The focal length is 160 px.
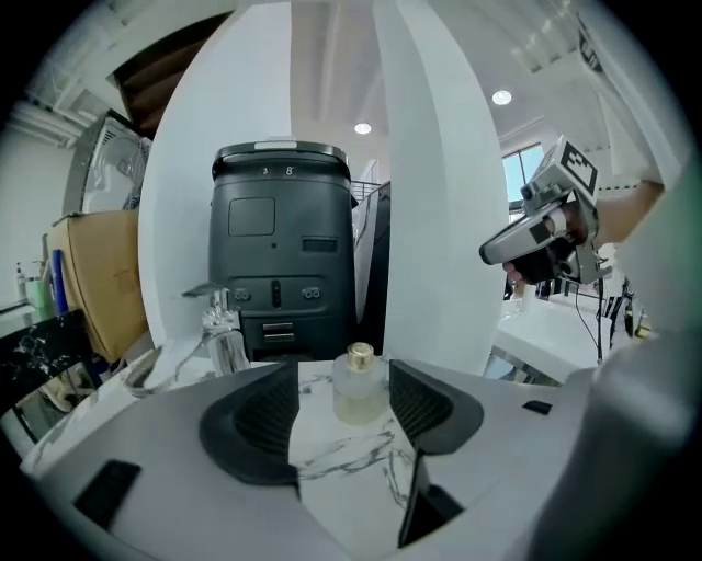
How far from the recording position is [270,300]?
0.503 meters

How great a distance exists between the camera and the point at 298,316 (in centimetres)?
53.1

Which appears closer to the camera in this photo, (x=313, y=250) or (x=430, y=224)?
(x=430, y=224)

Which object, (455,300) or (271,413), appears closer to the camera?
(271,413)

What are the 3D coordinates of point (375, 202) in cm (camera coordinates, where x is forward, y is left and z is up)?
(75.6, -13.1, 38.3)

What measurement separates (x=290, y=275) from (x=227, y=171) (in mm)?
411

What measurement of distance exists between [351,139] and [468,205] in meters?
5.117

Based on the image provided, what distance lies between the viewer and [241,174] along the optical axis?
1.378 feet

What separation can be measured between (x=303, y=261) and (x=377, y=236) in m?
0.392

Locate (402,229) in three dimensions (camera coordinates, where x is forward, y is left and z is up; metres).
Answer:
(0.348, -0.118, 0.114)

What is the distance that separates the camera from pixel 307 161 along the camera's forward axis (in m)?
0.449

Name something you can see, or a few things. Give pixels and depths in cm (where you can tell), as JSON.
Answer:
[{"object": "bottle", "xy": [357, 384]}, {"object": "sink counter", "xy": [340, 460]}, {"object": "faucet", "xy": [224, 334], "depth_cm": 13.8}]

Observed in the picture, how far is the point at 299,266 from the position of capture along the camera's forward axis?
511 millimetres

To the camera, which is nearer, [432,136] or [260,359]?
[432,136]

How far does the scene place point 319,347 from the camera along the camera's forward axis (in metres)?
0.563

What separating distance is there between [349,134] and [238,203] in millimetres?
4890

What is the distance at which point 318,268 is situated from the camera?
529 mm

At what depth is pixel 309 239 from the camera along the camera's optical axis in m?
0.506
